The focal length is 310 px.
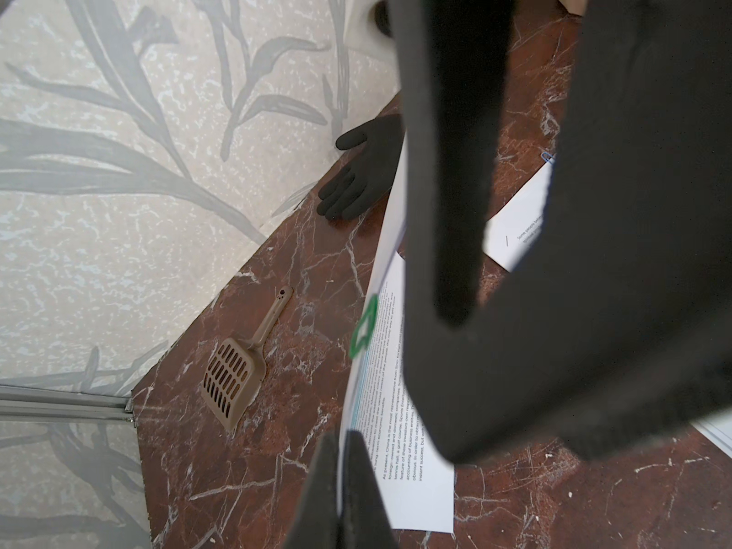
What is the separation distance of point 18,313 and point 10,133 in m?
0.223

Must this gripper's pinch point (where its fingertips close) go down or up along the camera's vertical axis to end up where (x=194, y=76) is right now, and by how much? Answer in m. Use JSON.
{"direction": "up", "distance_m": 0.275}

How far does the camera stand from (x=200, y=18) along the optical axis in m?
0.330

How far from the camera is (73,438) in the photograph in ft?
1.487

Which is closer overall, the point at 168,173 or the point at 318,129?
the point at 168,173

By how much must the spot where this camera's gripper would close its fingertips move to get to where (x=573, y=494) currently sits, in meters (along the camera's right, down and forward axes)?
(0.165, 0.108, 0.155)

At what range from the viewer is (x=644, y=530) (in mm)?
230

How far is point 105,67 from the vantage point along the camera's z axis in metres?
0.303

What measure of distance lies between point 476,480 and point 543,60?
463 millimetres

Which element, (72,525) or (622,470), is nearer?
(622,470)

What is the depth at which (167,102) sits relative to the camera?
353mm

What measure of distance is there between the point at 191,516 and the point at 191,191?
406 mm

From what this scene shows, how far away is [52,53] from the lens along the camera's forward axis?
27.5 cm

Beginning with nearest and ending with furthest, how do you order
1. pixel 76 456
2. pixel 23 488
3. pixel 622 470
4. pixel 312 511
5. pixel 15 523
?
pixel 312 511, pixel 622 470, pixel 15 523, pixel 23 488, pixel 76 456

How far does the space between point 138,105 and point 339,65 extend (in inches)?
10.82

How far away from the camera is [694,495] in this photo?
227mm

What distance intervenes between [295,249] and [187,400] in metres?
0.273

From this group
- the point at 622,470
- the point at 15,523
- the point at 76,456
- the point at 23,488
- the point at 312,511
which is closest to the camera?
the point at 312,511

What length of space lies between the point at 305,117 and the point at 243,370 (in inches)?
14.13

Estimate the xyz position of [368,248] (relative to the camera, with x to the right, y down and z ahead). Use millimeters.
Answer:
(2, -33, 417)

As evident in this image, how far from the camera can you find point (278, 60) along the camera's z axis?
401mm

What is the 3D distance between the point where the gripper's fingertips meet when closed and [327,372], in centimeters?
28.8

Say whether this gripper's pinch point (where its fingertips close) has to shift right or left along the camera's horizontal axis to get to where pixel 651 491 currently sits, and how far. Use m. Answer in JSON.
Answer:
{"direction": "right", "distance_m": 0.209}

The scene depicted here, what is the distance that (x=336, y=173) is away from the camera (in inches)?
19.78

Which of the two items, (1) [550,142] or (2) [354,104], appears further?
(2) [354,104]

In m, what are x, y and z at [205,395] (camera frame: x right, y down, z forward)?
(-0.235, 0.164, 0.432)

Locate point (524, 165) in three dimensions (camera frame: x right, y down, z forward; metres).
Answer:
(0.180, -0.118, 0.368)
